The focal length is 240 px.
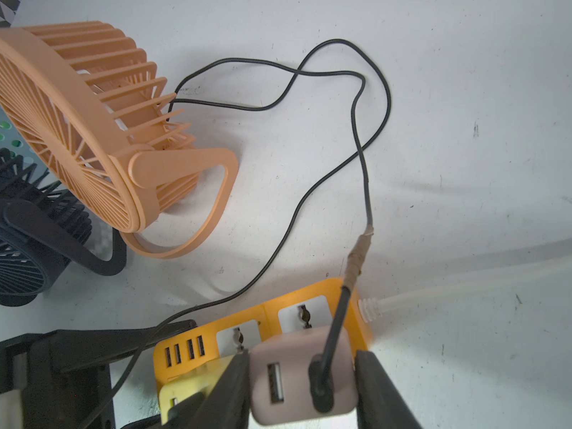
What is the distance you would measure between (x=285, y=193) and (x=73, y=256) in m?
0.186

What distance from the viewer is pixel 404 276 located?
164 millimetres

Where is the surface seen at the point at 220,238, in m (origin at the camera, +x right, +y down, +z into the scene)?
(-0.060, 0.021, 0.218)

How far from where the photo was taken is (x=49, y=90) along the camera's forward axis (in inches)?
4.79

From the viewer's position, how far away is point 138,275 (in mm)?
240

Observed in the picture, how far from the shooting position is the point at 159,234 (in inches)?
9.55

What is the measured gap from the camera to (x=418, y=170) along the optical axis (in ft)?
0.579

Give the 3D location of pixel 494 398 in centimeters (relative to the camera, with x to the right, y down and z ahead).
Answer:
(12.0, 9.9, 13.6)

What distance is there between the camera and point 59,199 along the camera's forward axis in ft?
0.689

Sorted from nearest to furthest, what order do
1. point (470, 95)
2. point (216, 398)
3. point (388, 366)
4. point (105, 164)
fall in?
point (216, 398)
point (105, 164)
point (388, 366)
point (470, 95)

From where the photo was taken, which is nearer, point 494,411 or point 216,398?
point 216,398

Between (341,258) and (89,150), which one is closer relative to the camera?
(89,150)

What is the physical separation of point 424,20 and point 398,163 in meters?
0.118

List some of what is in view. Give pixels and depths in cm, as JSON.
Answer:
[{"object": "orange desk fan", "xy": [77, 122], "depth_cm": 12.5}, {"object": "orange power strip", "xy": [264, 315], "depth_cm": 15.6}, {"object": "pink adapter", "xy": [298, 379], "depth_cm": 7.5}]

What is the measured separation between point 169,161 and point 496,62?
23.8 cm

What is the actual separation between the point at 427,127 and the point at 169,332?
0.802 ft

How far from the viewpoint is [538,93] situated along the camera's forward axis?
0.538 feet

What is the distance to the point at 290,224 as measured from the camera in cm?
19.6
